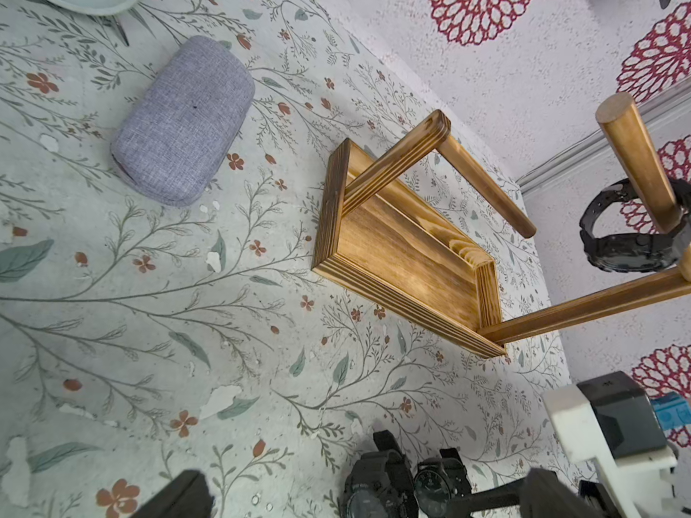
Compared with the jaws, the round bar at pixel <617, 113> is off to the right.
Only counting the approach direction, the watch at pixel <377, 503> is forward of the fingertip plane by 105 mm.
The lateral offset of the watch at pixel <377, 503> from the gripper fingertips is 4 mm to the right.
